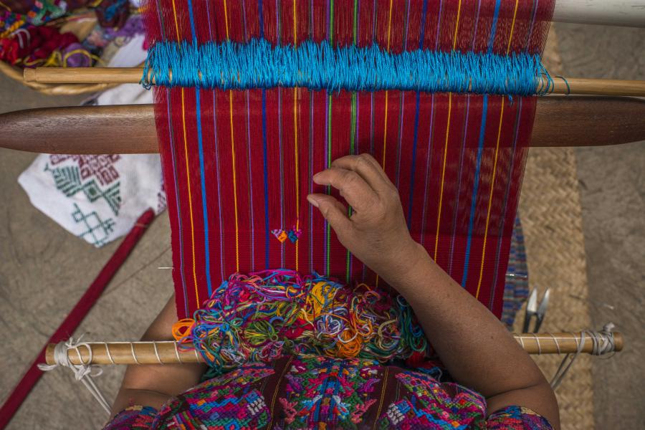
Estimate how far from the lens the bamboo loom stick at pixel 187,357 is. I need it in mm.
770 millimeters
From this vantage point, how far off is the blue yarn bundle, in mm?
704 millimeters
Please report the distance between the lens and the point at 259,51. I need it in mm.
703 millimeters
Which of the point at 418,122 and the white cloth with green embroidery at pixel 99,178 is at the greater distance from the camera?
the white cloth with green embroidery at pixel 99,178
what is distance of the scissors to the camera
I need it in mm.
956 millimeters
Say whether the point at 426,178 is located less than 500 millimeters from the camera that shot this. Write 1 for yes and 0 for no.
0
distance from camera to the point at 279,274, in mm?
801 millimeters
